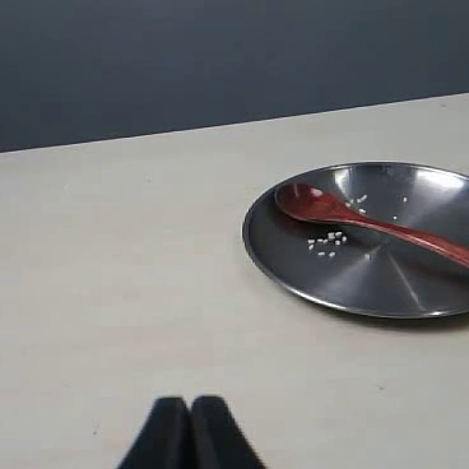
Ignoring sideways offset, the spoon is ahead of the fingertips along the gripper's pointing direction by 38.9 cm.
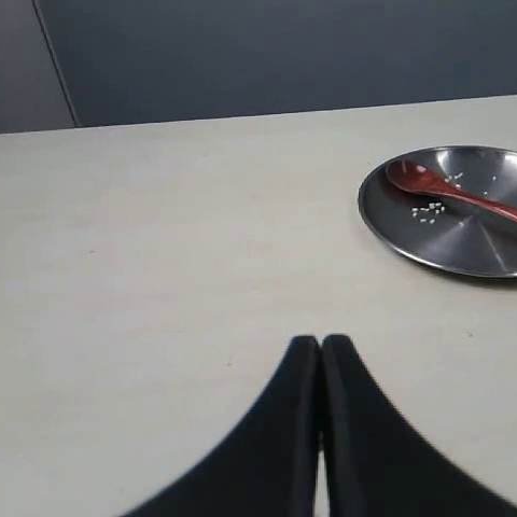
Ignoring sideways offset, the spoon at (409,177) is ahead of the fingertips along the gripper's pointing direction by 38.7 cm.
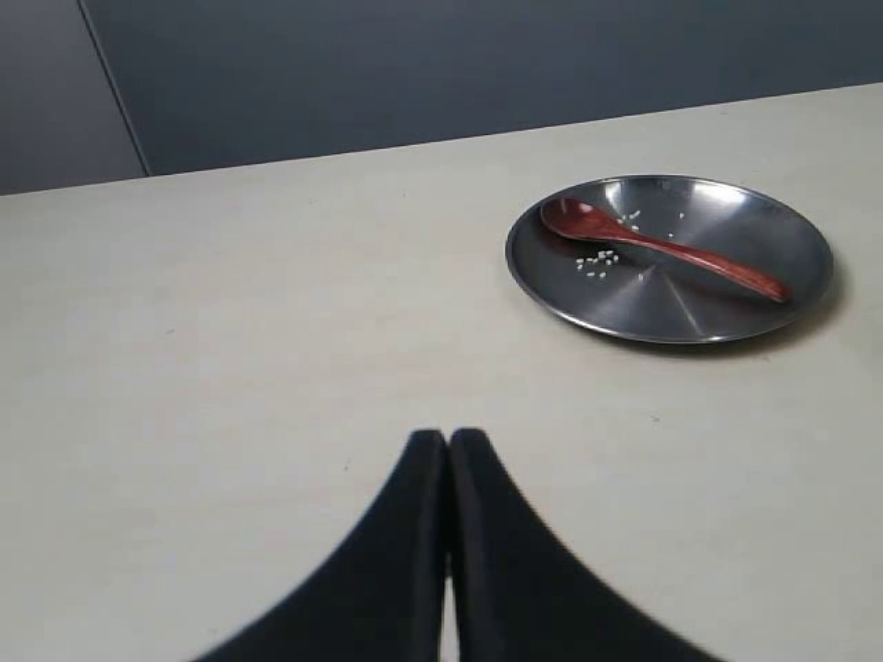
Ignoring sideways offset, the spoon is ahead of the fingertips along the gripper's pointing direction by 38.9 cm.
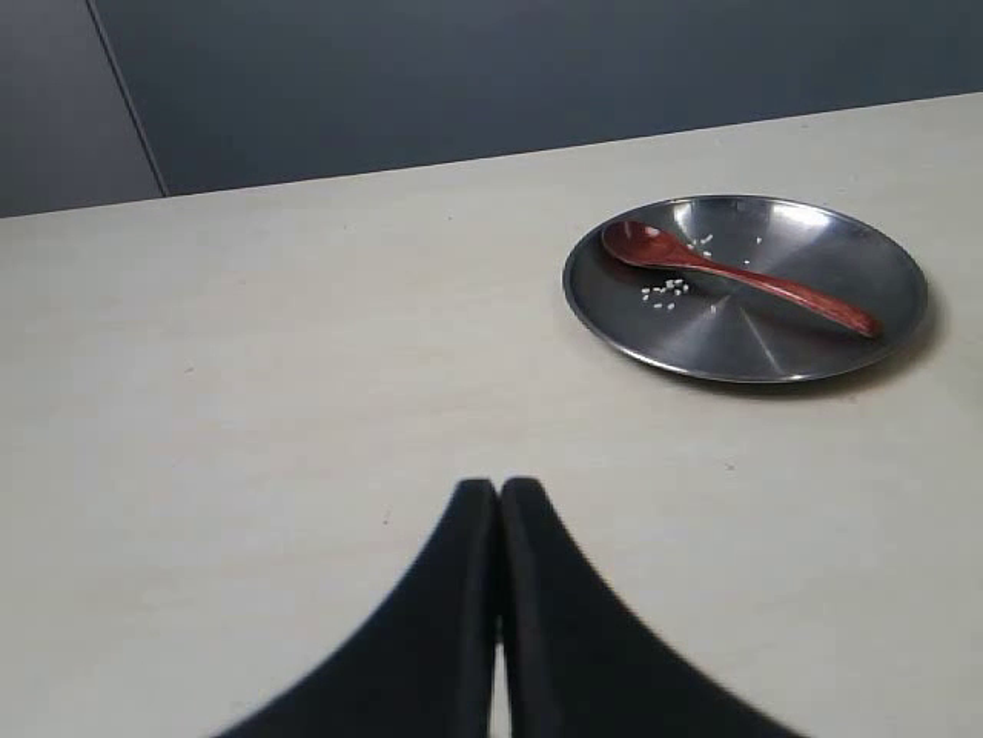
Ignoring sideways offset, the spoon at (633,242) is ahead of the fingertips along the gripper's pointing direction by 38.9 cm.
